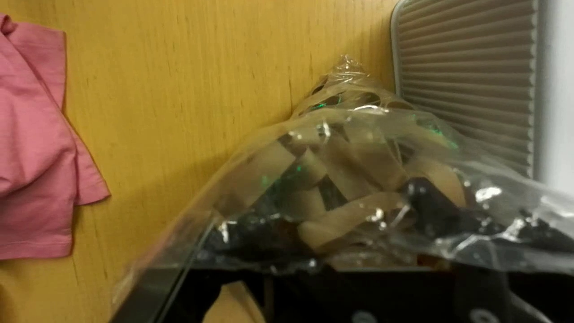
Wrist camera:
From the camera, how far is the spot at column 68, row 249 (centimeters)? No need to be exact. 33 cm
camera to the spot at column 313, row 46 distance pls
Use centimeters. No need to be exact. 29 cm
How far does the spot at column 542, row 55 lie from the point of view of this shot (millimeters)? 136 mm
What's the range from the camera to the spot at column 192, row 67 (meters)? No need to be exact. 0.30 m
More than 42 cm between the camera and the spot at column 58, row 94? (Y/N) N
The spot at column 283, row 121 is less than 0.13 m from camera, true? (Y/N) N
